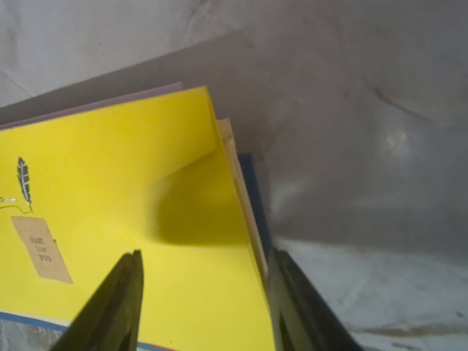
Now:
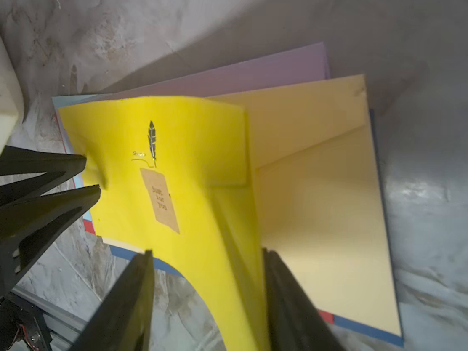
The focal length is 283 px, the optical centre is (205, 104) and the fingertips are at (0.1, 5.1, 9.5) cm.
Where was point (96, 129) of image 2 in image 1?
out of view
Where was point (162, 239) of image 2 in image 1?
[50, 294]
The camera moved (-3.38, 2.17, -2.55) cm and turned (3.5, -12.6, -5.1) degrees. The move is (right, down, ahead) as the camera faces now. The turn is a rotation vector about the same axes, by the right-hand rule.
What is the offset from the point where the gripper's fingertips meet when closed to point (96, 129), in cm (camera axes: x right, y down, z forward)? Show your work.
Same point in image 1: out of view, so can't triangulate
Estimated depth ≈ 20.5 cm
Right of the camera ≈ -8.0 cm
Down from the camera ≈ 1.7 cm
Offset = (right, down, depth) - fingertips = (-8.0, 1.7, 20.5) - (0.1, 5.1, 9.5) = (-8.1, -3.4, 11.0) cm
Between the fingers? no
